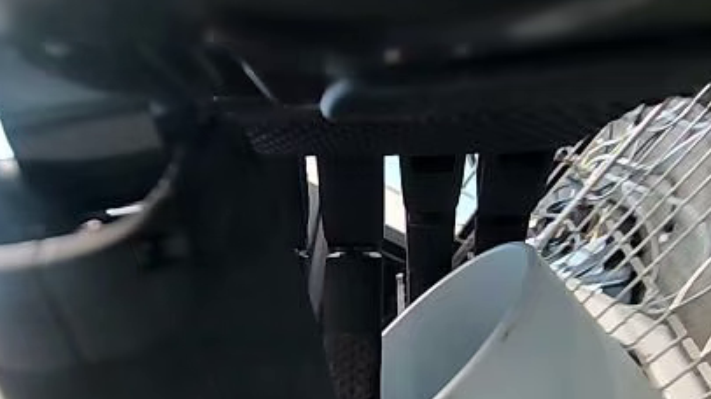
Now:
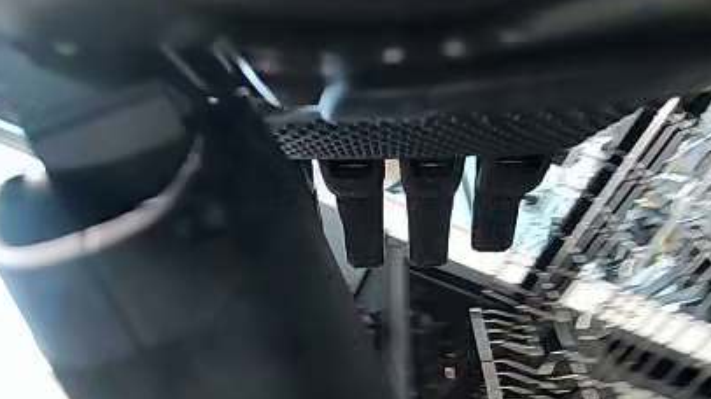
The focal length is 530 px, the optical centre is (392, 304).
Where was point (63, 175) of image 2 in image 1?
on the gripper
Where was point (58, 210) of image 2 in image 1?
on the gripper
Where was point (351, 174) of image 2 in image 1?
on the gripper
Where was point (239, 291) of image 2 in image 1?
on the gripper
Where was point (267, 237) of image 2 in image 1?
on the gripper
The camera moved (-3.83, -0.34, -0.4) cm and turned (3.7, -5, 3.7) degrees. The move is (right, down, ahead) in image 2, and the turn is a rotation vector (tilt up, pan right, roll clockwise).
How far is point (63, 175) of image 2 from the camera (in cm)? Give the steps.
Same point in image 1: it moves with the camera, so can't triangulate
Estimated depth: about 4.9 cm
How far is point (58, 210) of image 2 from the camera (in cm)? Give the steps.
Same point in image 1: it moves with the camera, so can't triangulate
Estimated depth: about 4.8 cm
